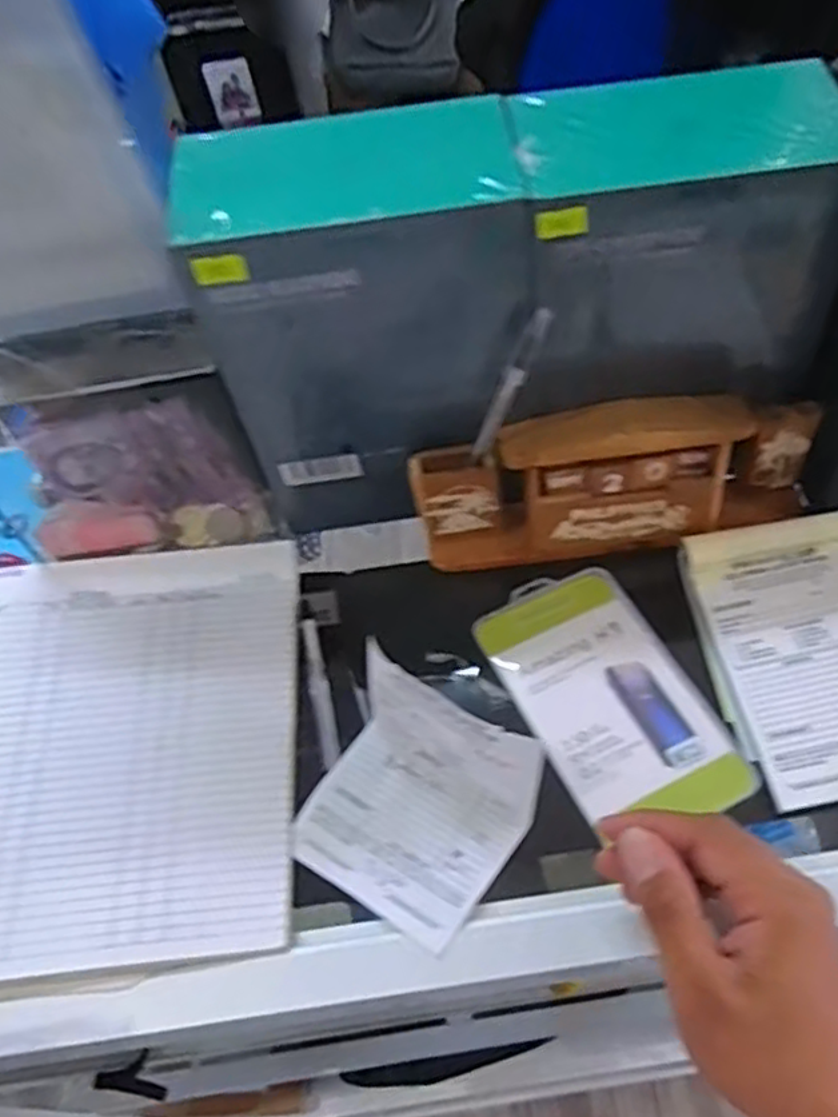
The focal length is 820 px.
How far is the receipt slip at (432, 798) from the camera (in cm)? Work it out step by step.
Opposite edges: (369, 641), (440, 953)
Real span ≈ 15.7 cm
Span in the image = √((440 - 369)² + (953 - 641)²) = 320 px
Distance = focal length × real span / span in the image = 820 × 15.7 / 320 = 40.2 cm
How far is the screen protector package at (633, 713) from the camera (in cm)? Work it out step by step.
Opposite edges: (550, 580), (700, 814)
Real span ≈ 15.5 cm
Span in the image = √((700 - 550)² + (814 - 580)²) = 278 px
Distance = focal length × real span / span in the image = 820 × 15.5 / 278 = 45.7 cm
